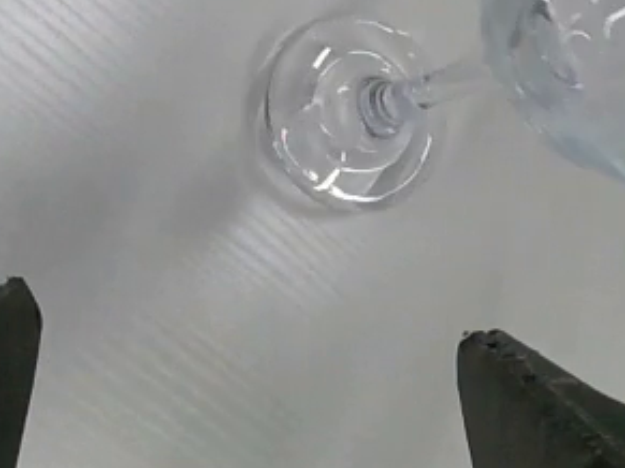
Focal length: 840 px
Q: distance between the point at <168, 183> and the point at <495, 366>? Report lengths in mm. No need to be exact. Format: JSON

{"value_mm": 167}

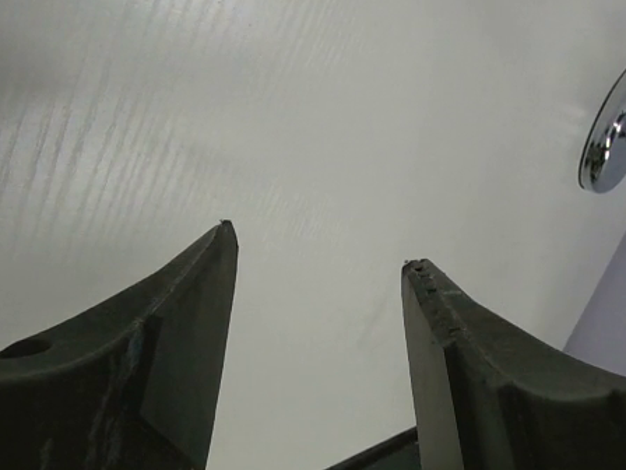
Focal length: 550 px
Q: distance between the point at <382, 101> and the point at <208, 312>? Report lengths in mm. No need to be exact. Format: JSON

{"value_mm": 177}

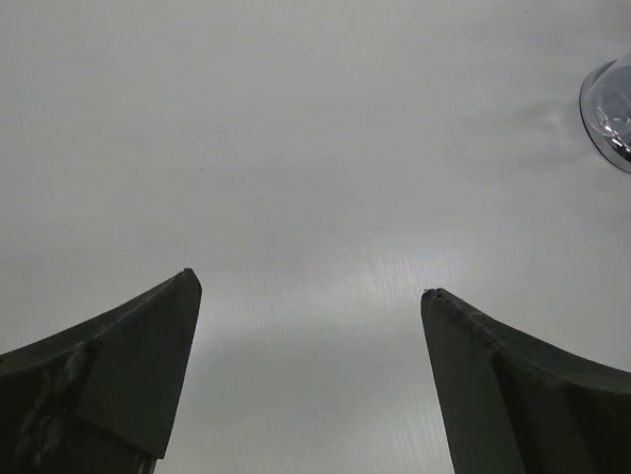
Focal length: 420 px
Q: distance between the point at <563, 151> and the point at <172, 344>? Report lengths in mm. No need to be exact. Format: JSON

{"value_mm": 490}

